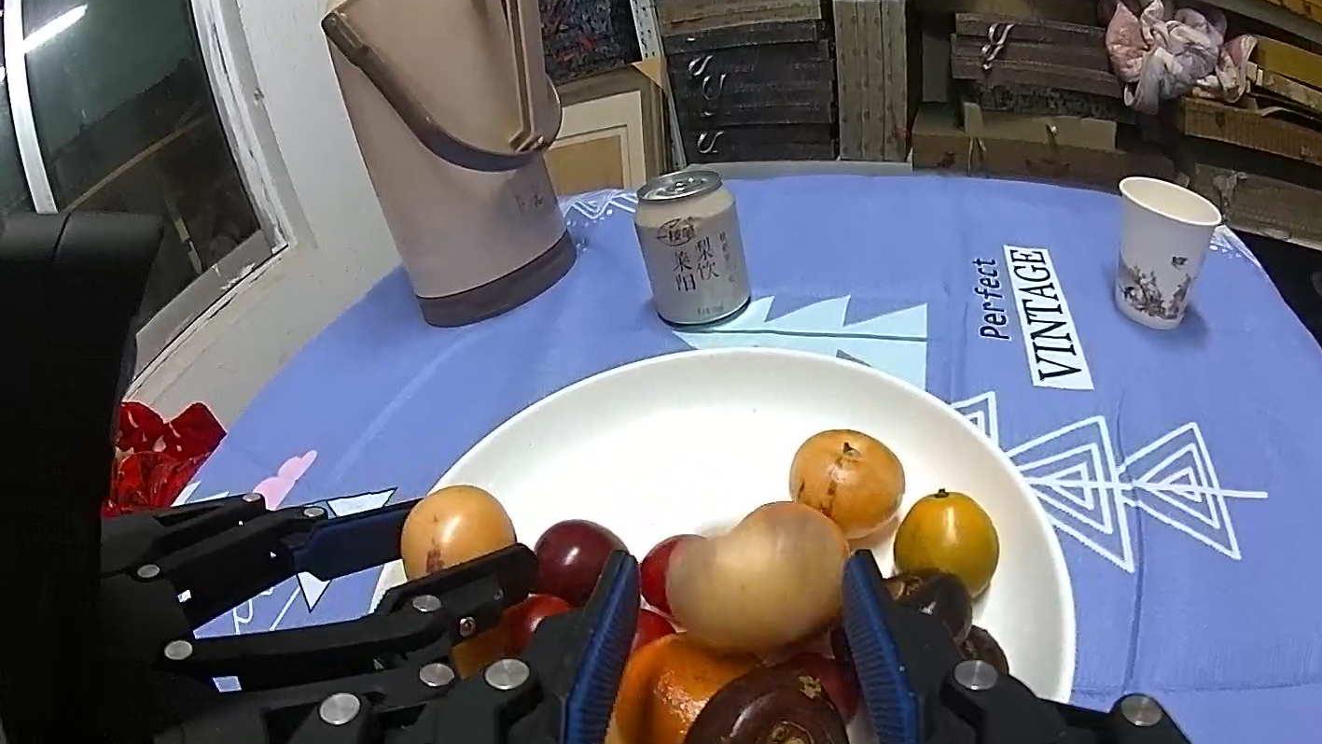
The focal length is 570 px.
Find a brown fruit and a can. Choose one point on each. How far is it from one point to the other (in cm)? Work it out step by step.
Brown fruit: pixel (841, 472), depth ≈ 19.7 cm
Can: pixel (687, 212), depth ≈ 32.1 cm
Offset across the image ≈ 15.6 cm
Depth offset = 32.1 - 19.7 = 12.4 cm
Straight-line distance = sqrt(offset across the image^2 + depth offset^2) = sqrt(15.6^2 + 12.4^2) = 19.9 cm
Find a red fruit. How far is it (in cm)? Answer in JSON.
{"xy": [572, 553], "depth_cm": 18.8}
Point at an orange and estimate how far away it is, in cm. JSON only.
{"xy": [671, 675], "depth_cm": 14.2}
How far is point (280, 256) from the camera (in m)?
1.017
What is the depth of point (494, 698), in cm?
7.0
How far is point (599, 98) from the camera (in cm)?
117.9
